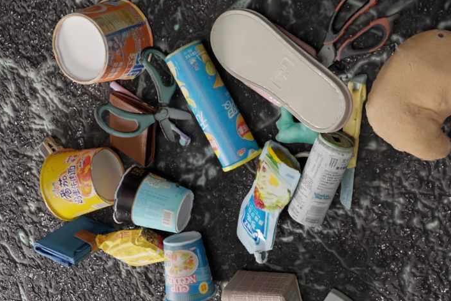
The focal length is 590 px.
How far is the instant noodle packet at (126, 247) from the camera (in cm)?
112.3
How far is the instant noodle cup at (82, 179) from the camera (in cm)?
111.1
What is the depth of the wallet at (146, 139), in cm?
107.0
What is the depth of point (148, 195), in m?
1.00
